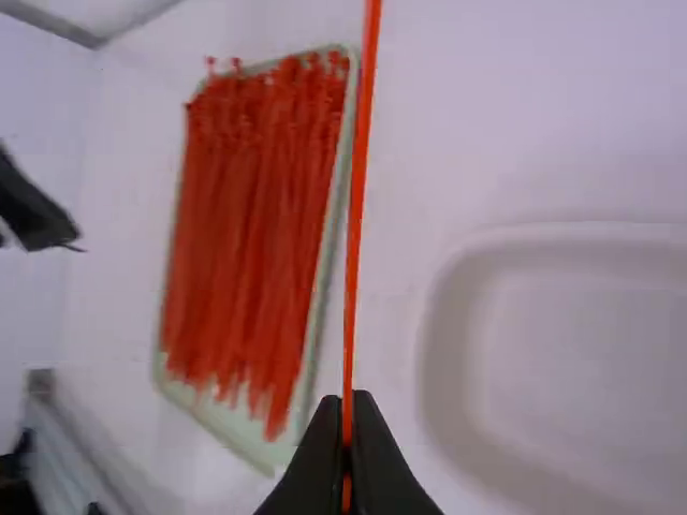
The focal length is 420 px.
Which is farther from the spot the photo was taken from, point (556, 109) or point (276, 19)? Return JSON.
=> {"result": "point (276, 19)"}
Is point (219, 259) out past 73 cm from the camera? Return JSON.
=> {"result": false}
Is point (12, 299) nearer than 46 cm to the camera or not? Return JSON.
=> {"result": false}
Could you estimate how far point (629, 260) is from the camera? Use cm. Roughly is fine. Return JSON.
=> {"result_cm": 20}
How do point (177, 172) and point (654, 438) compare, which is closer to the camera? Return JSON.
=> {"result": "point (654, 438)"}
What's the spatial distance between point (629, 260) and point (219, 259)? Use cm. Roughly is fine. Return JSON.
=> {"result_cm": 36}
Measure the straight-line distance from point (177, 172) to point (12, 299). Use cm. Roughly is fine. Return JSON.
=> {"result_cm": 48}
